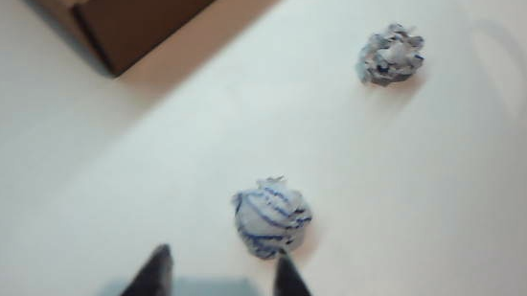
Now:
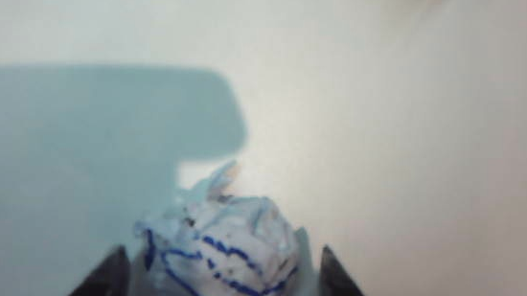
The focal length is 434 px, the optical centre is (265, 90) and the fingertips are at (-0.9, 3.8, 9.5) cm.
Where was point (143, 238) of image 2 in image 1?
[236, 202]
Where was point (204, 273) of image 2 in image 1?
[263, 202]
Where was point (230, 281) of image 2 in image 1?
[275, 207]
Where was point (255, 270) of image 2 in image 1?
[286, 203]
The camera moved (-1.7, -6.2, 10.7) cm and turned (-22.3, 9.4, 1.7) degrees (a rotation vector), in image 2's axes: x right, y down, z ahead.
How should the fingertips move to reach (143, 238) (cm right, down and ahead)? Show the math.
Same point in image 1: (236, 202)
Lens distortion: small
Corrected for the turn = (236, 202) rotated by (22.3, -9.4, -1.7) degrees = (165, 32)
Disparity in y = 32 - 238 = -206 px
Pixels from centre = 32 - 90 = -58 px
Depth = (focal length × move down - pixels from centre × move ahead) / disparity = (434 × (-6.2) - (-58) × 10.7) / (-206) = (-2690.8 - (-620.6)) / (-206) = -2070.2 / (-206) = 10.0 cm
Right of the camera = (x - centre x) × depth / focal length = (143 - 265) × 10.0 / 434 = -2.8 cm
Down from the camera = (y - centre y) × depth / focal length = (238 - 90) × 10.0 / 434 = 3.4 cm
From the fingertips = (right, down, depth) - fingertips = (-2.8, 3.4, 10.0) - (-0.9, 3.8, 9.5) = (-1.9, -0.4, 0.5) cm
Between the fingers? maybe
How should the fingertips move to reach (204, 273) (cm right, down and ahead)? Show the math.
Same point in image 1: (263, 202)
Lens distortion: small
Corrected for the turn = (263, 202) rotated by (22.3, -9.4, -1.7) degrees = (192, 31)
Disparity in y = 31 - 273 = -242 px
Pixels from centre = 31 - 90 = -59 px
Depth = (focal length × move down - pixels from centre × move ahead) / disparity = (434 × (-6.2) - (-59) × 10.7) / (-242) = (-2690.8 - (-631.3)) / (-242) = -2059.5 / (-242) = 8.5 cm
Right of the camera = (x - centre x) × depth / focal length = (204 - 265) × 8.5 / 434 = -1.2 cm
Down from the camera = (y - centre y) × depth / focal length = (273 - 90) × 8.5 / 434 = 3.6 cm
From the fingertips = (right, down, depth) - fingertips = (-1.2, 3.6, 8.5) - (-0.9, 3.8, 9.5) = (-0.3, -0.2, -1.0) cm
Between the fingers? yes
